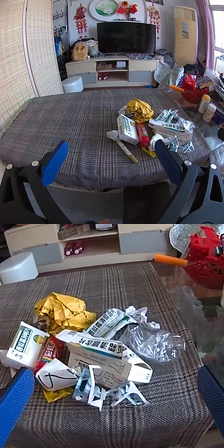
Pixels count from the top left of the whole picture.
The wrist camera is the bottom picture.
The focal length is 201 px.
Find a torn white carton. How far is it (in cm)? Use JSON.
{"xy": [104, 358], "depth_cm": 30.1}
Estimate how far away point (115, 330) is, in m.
0.363
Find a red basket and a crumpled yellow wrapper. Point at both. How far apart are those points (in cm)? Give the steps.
Red basket: pixel (215, 261), depth: about 43.1 cm
Crumpled yellow wrapper: pixel (64, 311), depth: about 38.1 cm
Offset across the image: about 36.3 cm
Depth offset = 43.1 - 38.1 = 5.0 cm
Straight-line distance = sqrt(offset across the image^2 + depth offset^2) = sqrt(36.3^2 + 5.0^2) = 36.6 cm
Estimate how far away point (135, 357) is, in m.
0.276
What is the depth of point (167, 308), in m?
0.452
